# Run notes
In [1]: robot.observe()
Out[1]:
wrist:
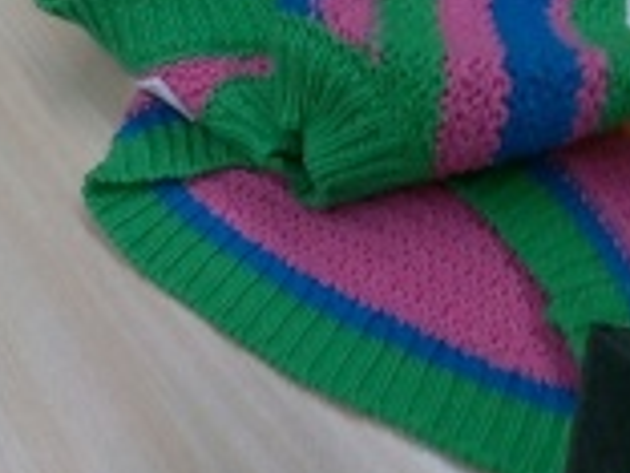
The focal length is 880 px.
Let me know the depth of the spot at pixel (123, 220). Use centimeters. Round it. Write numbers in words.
Twenty-two centimetres.
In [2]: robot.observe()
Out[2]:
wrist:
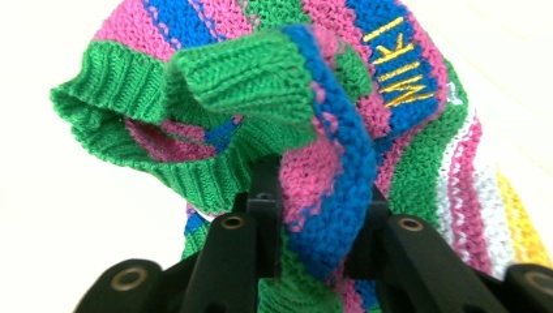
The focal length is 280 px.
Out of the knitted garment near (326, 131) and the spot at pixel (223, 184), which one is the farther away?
The spot at pixel (223, 184).
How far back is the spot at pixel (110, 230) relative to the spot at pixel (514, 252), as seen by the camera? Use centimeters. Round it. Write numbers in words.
Four centimetres.
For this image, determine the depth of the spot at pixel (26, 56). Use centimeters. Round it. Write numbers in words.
Fourteen centimetres.
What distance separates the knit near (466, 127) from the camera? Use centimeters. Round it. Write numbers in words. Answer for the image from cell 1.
Nineteen centimetres.
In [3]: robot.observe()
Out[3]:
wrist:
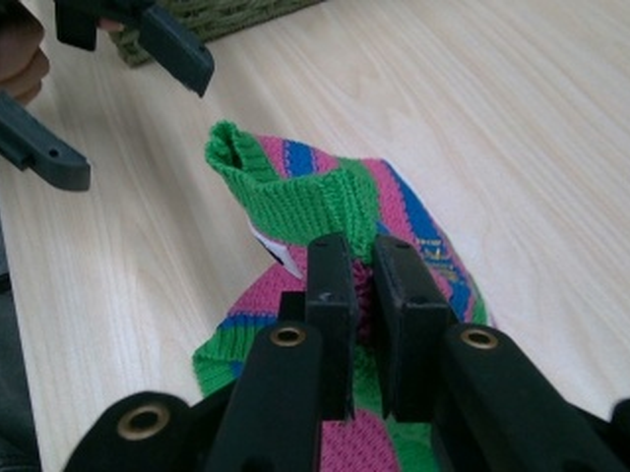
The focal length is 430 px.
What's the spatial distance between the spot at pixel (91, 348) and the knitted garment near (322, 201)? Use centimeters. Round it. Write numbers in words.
Sixteen centimetres.
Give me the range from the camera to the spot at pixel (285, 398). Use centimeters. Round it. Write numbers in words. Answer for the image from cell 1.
Twenty centimetres.
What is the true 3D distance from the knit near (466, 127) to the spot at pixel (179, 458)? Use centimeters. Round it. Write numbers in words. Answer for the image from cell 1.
Nine centimetres.
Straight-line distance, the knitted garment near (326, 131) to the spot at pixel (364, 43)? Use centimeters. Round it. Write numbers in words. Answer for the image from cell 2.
Three centimetres.
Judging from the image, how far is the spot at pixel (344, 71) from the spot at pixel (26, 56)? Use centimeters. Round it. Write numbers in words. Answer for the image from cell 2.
Fifteen centimetres.
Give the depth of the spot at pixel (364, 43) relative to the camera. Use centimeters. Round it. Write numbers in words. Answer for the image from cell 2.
Nine centimetres.
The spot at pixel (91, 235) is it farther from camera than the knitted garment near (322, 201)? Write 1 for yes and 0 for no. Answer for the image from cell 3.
1
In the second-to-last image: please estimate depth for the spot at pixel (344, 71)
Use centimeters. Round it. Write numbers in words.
Eight centimetres.
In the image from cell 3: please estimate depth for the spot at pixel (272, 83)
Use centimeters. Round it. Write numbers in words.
Thirty centimetres.
